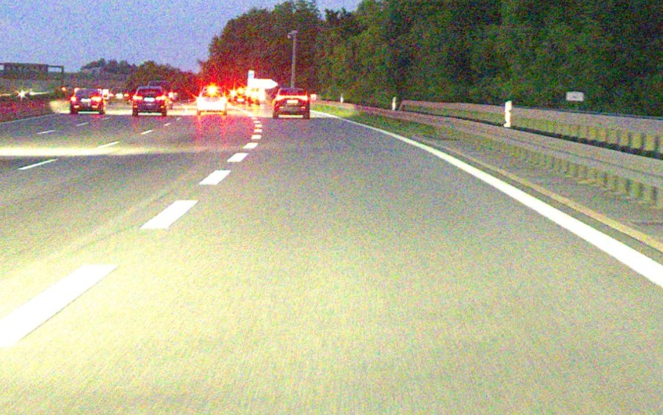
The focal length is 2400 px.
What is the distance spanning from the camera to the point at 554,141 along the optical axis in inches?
1694

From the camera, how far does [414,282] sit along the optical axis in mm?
18858

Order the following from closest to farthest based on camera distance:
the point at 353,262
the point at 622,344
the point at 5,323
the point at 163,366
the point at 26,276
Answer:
the point at 163,366 → the point at 622,344 → the point at 5,323 → the point at 26,276 → the point at 353,262

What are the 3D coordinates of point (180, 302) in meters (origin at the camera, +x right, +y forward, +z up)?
(-1.07, 17.13, -0.67)

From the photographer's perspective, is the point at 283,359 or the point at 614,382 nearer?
the point at 614,382

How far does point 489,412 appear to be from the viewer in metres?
11.4

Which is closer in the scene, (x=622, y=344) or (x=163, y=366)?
(x=163, y=366)

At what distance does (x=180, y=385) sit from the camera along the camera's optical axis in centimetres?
1239

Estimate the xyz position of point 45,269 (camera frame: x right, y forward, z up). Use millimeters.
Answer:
(-2385, 20130, -510)

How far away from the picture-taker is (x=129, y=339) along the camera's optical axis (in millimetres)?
14602

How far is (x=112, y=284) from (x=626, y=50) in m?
54.1

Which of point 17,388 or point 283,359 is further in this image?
point 283,359

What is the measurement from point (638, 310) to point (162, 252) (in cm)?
662

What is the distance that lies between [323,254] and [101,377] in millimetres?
9420

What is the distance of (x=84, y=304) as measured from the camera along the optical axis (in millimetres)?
17002

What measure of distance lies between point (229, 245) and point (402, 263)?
2731 millimetres

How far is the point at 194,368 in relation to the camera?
13.3 meters

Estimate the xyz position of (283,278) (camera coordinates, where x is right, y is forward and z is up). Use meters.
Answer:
(-0.38, 19.26, -0.57)

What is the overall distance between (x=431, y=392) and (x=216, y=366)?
1535 mm

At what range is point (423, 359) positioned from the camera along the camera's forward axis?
13692 millimetres

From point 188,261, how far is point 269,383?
341 inches

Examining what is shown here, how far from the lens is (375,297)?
58.2ft

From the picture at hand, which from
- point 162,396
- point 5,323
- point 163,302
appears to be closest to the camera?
point 162,396
